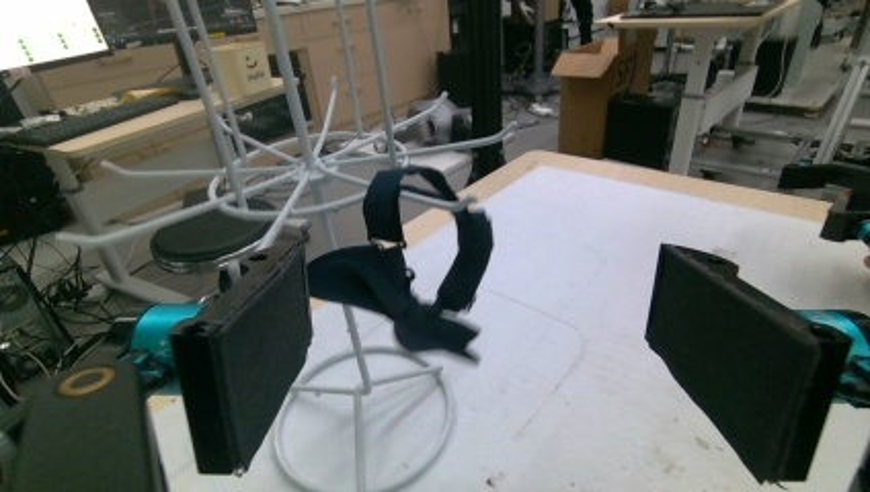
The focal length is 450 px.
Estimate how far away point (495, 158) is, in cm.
165.8
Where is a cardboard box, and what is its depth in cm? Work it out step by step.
Position in the image: (243, 62)
Edge pixels: (240, 44), (245, 95)
Size in the image = sqrt((245 - 240)^2 + (95 - 44)^2) = 51 px
Physical size: about 15.0 cm
Distance from the camera = focal length * physical size / size in the image = 450 * 15.0 / 51 = 132.4 cm
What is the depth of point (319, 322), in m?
0.44
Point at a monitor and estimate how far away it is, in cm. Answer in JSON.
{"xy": [50, 27], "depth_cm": 125.9}
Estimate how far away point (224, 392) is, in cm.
6.5
